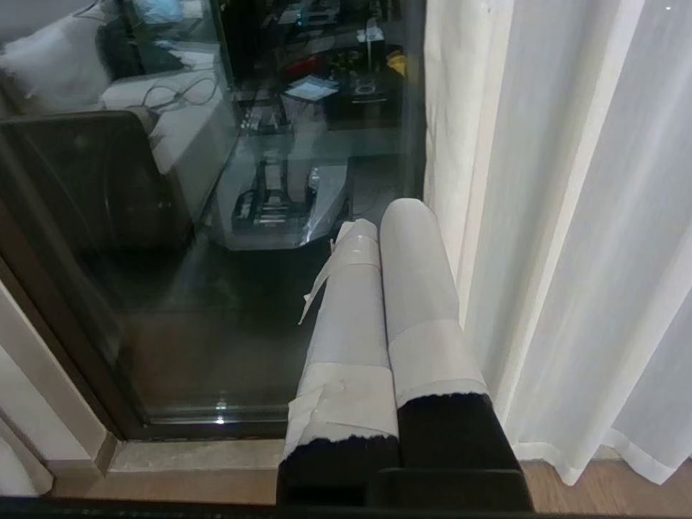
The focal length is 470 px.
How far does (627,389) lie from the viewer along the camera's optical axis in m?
0.876

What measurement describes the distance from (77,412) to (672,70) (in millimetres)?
1360

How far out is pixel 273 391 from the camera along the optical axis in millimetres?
1201

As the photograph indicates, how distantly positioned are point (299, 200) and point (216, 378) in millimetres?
586

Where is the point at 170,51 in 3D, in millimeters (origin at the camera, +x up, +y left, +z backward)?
(297, 252, -657)

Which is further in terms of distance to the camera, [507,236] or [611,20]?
[507,236]

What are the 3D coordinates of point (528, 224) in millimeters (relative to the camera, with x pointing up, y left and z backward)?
(50, -264, -678)

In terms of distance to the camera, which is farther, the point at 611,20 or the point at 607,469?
the point at 607,469

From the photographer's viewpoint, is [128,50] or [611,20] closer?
[611,20]

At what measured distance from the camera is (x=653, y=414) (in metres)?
1.053

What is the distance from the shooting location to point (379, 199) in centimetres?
80.9

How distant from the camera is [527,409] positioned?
1.011m

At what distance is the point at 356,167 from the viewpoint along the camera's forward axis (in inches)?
30.42

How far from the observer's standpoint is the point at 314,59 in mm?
660

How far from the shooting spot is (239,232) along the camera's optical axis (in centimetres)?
86.7

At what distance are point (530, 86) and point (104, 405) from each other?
1.209 meters

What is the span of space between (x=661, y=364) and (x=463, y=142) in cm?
75.5
